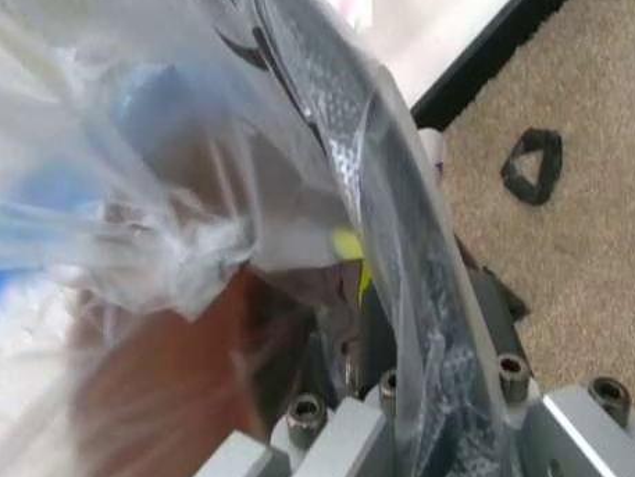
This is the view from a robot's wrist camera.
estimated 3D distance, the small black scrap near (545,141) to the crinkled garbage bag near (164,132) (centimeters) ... 41.2
